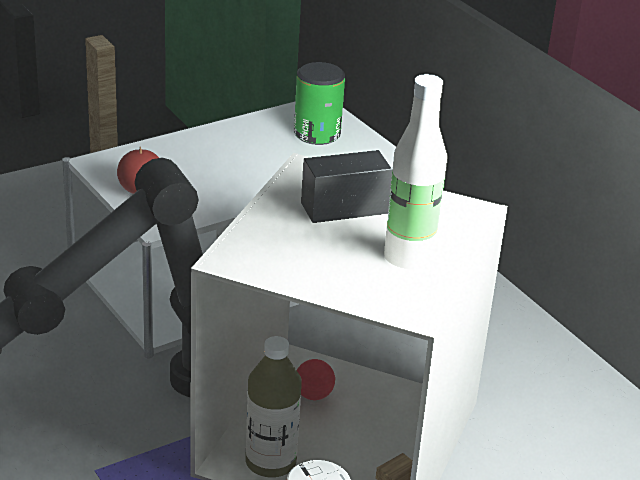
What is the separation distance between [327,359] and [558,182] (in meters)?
0.43

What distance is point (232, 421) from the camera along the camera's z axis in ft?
5.88

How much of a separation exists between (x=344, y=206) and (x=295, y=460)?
34.6cm

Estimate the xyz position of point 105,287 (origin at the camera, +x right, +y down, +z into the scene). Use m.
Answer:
(-0.328, 0.073, 2.029)

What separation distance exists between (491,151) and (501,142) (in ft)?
0.11

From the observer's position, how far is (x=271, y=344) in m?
1.63

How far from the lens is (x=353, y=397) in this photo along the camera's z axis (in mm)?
1850

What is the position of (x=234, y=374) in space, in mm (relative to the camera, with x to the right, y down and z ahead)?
(-113, 178, 1752)

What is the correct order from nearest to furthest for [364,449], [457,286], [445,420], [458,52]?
1. [457,286]
2. [445,420]
3. [364,449]
4. [458,52]

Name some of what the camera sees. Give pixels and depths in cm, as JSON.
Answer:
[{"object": "bottle", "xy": [273, 412], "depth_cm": 164.7}, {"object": "box", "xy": [346, 186], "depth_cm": 161.1}]

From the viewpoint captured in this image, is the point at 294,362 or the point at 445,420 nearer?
the point at 445,420

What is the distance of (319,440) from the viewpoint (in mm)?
1771

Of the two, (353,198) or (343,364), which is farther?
(343,364)

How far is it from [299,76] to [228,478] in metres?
0.65

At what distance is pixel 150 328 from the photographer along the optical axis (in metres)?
1.88

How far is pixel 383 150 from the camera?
2061 mm

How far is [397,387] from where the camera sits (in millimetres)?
1873

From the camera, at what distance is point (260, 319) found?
179.6cm
